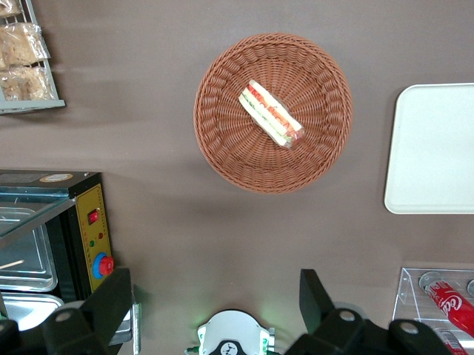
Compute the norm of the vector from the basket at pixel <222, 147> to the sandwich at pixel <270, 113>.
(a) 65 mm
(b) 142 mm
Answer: (b)
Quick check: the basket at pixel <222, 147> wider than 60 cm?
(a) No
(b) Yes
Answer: (a)
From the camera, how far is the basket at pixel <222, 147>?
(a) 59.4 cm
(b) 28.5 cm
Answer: (a)
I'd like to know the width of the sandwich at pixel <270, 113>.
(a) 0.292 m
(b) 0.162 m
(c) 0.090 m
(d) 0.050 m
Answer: (d)
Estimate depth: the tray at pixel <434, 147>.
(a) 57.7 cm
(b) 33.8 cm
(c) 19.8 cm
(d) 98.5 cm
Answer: (a)
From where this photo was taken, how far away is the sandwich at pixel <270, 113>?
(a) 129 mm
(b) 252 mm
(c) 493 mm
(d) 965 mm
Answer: (c)
